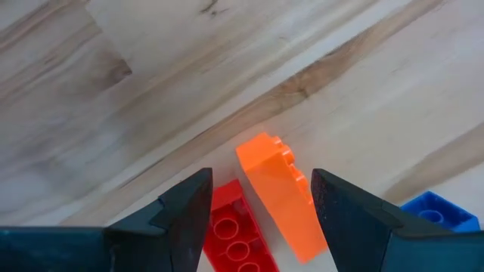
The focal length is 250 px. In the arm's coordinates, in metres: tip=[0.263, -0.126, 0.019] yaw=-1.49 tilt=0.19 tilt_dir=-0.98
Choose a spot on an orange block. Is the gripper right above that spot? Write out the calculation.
Orange block: at (281, 196)
Spot straight below the gripper: (263, 176)
Error right in the image ≈ 0.009 m
Error up in the image ≈ -0.011 m
Image right, in the arm's axes = (cos(yaw), sin(yaw)) = (cos(-1.49), sin(-1.49)) = (0.081, -0.997)
Image up, in the arm's axes = (-sin(yaw), cos(yaw)) = (0.997, 0.081)
Move = error right × image right + error up × image up = 0.009 × (0.081, -0.997) + (-0.011) × (0.997, 0.081) = (-0.010, -0.010) m
New position = tip + move = (0.263, -0.126) + (-0.010, -0.010) = (0.253, -0.136) m
Length of the move = √((-0.010)² + (-0.010)²) = 0.014 m
Lined up (within 0.02 m)? 0.014 < 0.02, so yes
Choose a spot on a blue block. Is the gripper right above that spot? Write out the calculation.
Blue block: at (430, 211)
Spot straight below the gripper: (263, 176)
Error right in the image ≈ 0.116 m
Error up in the image ≈ -0.041 m
Image right, in the arm's axes = (cos(yaw), sin(yaw)) = (cos(-1.49), sin(-1.49)) = (0.081, -0.997)
Image up, in the arm's axes = (-sin(yaw), cos(yaw)) = (0.997, 0.081)
Move = error right × image right + error up × image up = 0.116 × (0.081, -0.997) + (-0.041) × (0.997, 0.081) = (-0.031, -0.119) m
New position = tip + move = (0.263, -0.126) + (-0.031, -0.119) = (0.232, -0.245) m
Length of the move = √((-0.031)² + (-0.119)²) = 0.123 m
Lined up (within 0.02 m)? 0.123 ≥ 0.02, so no
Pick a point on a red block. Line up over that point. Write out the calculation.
Red block: at (236, 238)
Spot straight below the gripper: (263, 176)
Error right in the image ≈ -0.012 m
Error up in the image ≈ -0.039 m
Image right, in the arm's axes = (cos(yaw), sin(yaw)) = (cos(-1.49), sin(-1.49)) = (0.081, -0.997)
Image up, in the arm's axes = (-sin(yaw), cos(yaw)) = (0.997, 0.081)
Move = error right × image right + error up × image up = -0.012 × (0.081, -0.997) + (-0.039) × (0.997, 0.081) = (-0.040, 0.009) m
New position = tip + move = (0.263, -0.126) + (-0.040, 0.009) = (0.223, -0.117) m
Length of the move = √((-0.040)² + 0.009²) = 0.041 m
Lined up before moving (within 0.02 m)? 0.041 ≥ 0.02, so no
